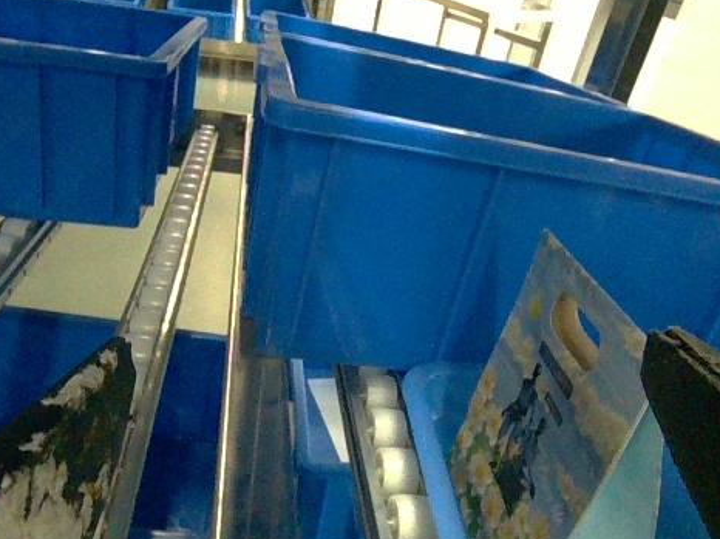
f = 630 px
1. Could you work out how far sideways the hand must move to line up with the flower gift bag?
0.086 meters right.
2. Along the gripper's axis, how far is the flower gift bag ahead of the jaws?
~0.105 meters.
